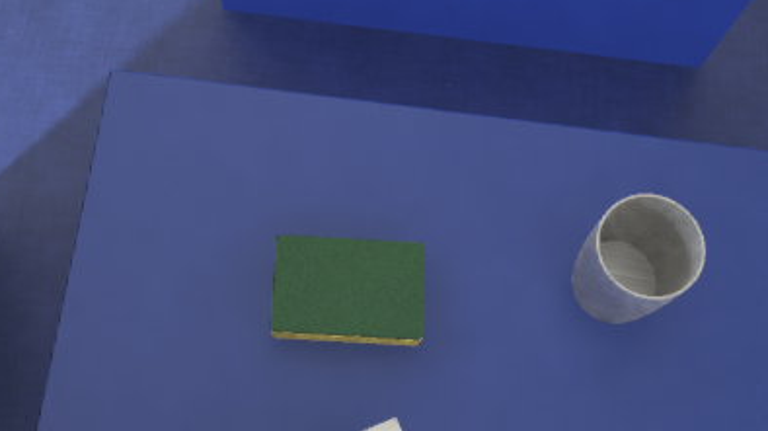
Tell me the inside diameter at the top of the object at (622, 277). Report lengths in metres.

0.070 meters

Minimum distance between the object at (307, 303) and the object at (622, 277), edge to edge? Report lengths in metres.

0.112 meters

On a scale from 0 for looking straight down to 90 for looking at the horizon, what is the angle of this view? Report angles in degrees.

16°

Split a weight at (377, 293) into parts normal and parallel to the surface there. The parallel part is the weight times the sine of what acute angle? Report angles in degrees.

0°

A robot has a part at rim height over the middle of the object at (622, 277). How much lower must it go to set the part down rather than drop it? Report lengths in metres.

0.105 meters

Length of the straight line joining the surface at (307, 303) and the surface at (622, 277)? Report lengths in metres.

0.243 meters

